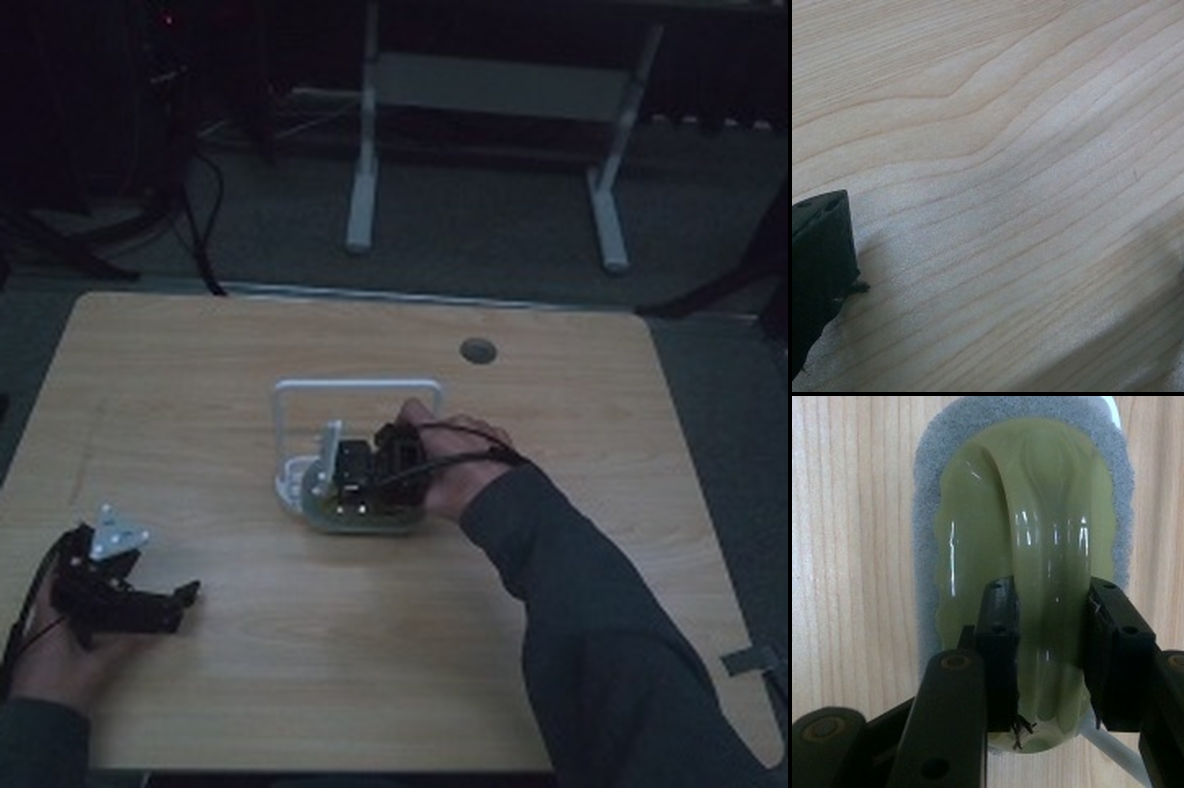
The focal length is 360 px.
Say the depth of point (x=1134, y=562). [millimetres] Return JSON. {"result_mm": 214}
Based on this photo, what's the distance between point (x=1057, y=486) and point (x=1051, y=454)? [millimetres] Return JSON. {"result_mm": 8}
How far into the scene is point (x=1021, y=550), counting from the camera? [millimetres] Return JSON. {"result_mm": 88}
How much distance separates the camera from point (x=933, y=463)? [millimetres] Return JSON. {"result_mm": 98}
